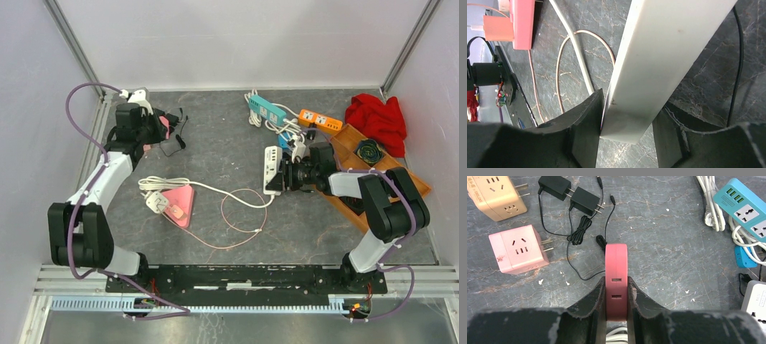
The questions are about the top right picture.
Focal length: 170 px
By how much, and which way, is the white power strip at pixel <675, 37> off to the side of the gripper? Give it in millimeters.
My estimate is 22 mm right.
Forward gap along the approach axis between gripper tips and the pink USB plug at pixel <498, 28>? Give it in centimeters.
Estimated 16.9 cm.
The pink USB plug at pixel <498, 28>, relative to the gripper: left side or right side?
That's left.
